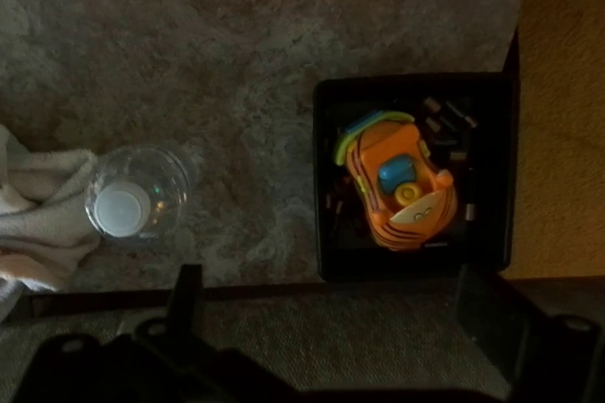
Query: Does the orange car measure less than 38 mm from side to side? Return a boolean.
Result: False
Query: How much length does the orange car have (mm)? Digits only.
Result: 115
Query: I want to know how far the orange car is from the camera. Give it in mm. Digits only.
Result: 389
